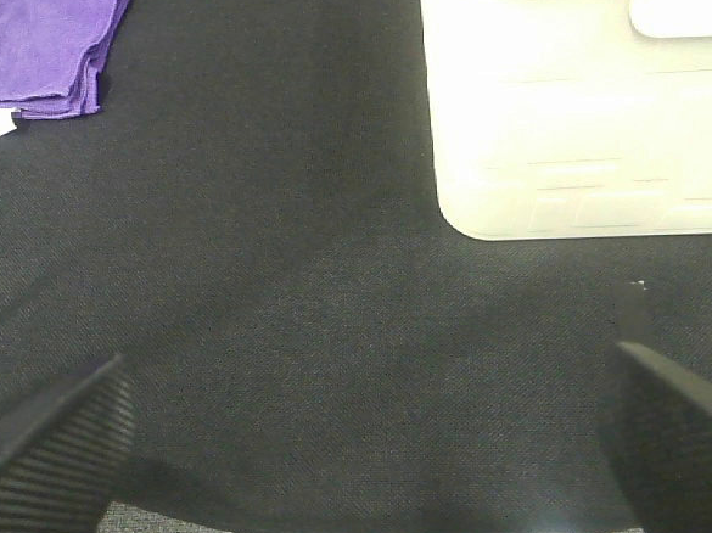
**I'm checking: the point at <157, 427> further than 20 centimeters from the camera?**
yes

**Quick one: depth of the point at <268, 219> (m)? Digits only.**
0.400

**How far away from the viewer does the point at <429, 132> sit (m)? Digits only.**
0.430

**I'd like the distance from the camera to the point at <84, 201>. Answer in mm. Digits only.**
419

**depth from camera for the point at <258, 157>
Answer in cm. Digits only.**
43.0

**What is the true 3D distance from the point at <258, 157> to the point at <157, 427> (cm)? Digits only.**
19.4

